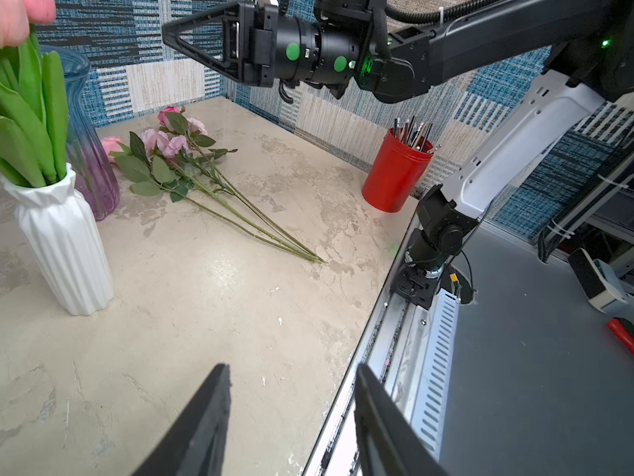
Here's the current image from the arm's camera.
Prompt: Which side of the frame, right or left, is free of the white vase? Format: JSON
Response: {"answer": "right"}

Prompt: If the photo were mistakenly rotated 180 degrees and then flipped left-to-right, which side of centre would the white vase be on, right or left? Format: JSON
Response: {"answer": "left"}

